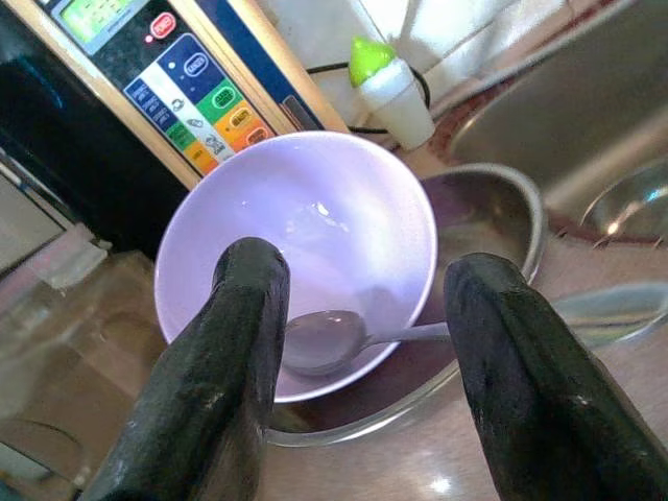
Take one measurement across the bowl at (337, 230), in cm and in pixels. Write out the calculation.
Real span: about 14.3 cm
Edge pixels: (161, 241), (434, 225)
Apparent span = sqrt((434 - 161)^2 + (241 - 225)^2) = 273 px
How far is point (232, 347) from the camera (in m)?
0.063
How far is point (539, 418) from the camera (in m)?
0.062
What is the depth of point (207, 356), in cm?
6.1
